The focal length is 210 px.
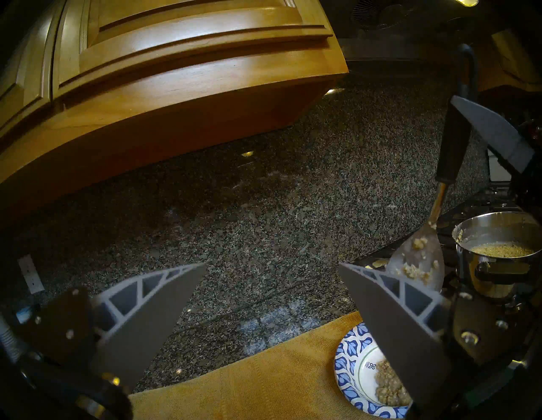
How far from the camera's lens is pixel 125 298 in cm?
7.1

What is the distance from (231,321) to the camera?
1.742 feet

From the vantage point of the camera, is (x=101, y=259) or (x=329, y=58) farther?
(x=101, y=259)

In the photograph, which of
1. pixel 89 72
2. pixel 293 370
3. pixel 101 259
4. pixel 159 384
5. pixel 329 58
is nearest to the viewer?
pixel 89 72

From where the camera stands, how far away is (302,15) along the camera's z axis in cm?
26.3

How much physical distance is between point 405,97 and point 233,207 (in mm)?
737

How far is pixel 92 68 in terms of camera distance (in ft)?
0.648

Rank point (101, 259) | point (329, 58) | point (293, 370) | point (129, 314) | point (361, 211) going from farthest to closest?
point (361, 211), point (101, 259), point (293, 370), point (329, 58), point (129, 314)

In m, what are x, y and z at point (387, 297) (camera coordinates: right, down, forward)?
(0.042, 0.031, 0.069)

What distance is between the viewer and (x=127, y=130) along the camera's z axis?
270mm

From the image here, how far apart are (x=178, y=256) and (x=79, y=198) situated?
298 millimetres

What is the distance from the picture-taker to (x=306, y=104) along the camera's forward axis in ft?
1.367

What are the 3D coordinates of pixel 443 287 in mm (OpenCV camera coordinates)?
(349, 155, 359)

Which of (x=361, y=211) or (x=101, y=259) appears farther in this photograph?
(x=361, y=211)

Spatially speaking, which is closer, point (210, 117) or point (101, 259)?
point (210, 117)

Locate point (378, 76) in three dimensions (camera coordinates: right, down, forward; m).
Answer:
(0.373, -0.465, 0.638)

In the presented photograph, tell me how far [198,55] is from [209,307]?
572 millimetres

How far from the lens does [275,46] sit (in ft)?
0.906

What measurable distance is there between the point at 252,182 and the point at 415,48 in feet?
2.547

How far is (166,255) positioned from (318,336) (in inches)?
16.15

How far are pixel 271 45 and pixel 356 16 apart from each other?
360mm

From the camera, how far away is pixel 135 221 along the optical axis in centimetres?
49.0

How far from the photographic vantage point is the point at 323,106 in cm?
59.7
